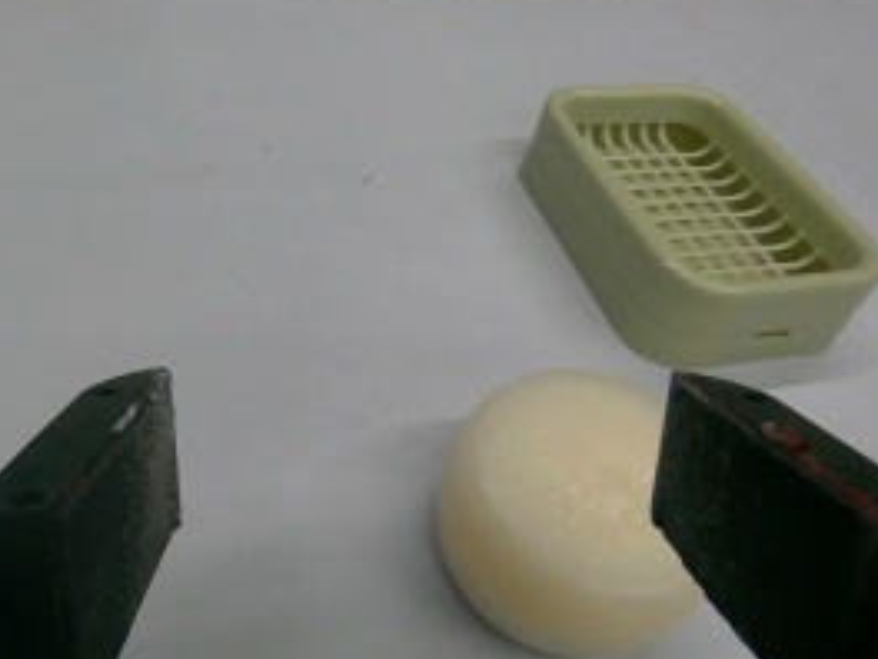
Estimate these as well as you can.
**Question:** What distance is the cream round soap bar from the camera at (inches)?
**Answer:** Close to 5.9 inches.

**Question:** Test: the soap dish width greater than 7 inches? Yes or no?
**Answer:** no

